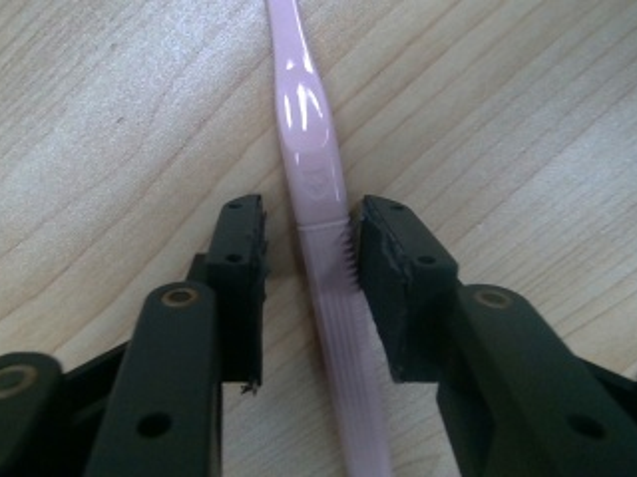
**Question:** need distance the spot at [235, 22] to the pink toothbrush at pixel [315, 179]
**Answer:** 4.0 centimetres

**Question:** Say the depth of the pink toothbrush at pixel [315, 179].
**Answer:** 9.2 centimetres

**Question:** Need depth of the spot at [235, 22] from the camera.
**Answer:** 9.5 centimetres

